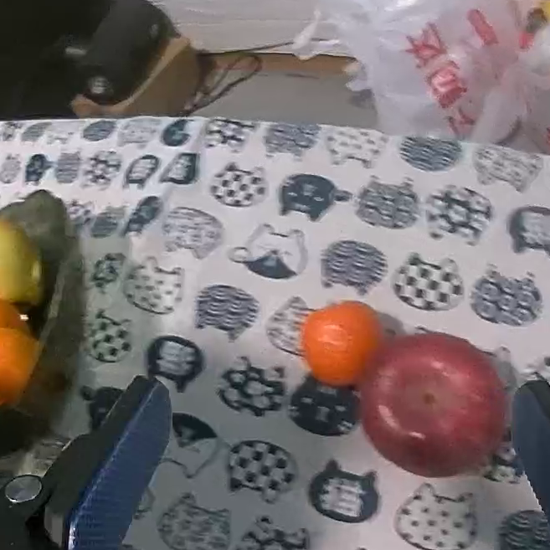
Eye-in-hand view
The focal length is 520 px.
For my lab report, what is the width of the orange at <339, 336>, in cm? Tell me briefly.
=> Maybe 4.2 cm.
The large red apple at <432, 397> or the white plastic bag at <432, 30>, farther from camera? Tell me briefly.
=> It would be the white plastic bag.
how far away is the orange at <339, 336> from the camera in this shot
Measure in cm. Tell me briefly.
=> The depth is 25.8 cm.
